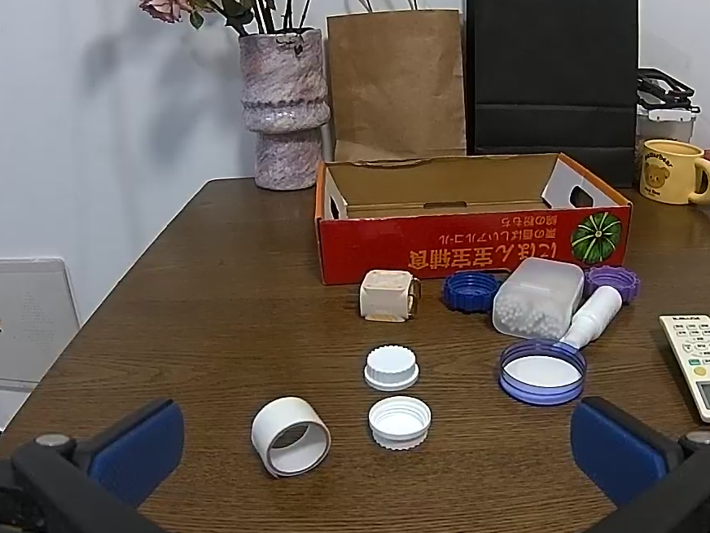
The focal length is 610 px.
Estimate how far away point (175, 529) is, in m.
0.321
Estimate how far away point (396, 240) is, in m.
0.599
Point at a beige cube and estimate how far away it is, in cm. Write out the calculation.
Position in the image: (387, 297)
Opposite edges: (359, 296), (418, 296)
Apparent span = 418 − 359 = 59 px
Real span ≈ 5.2 cm
Distance from the camera = focal length × real span ÷ apparent span = 610 × 5.2 ÷ 59 = 53.8 cm
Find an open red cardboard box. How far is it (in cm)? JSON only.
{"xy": [468, 244], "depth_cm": 60.8}
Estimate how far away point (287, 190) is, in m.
0.928
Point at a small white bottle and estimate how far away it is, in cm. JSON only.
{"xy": [594, 317], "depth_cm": 48.8}
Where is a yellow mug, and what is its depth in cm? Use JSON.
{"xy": [676, 172], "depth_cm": 80.8}
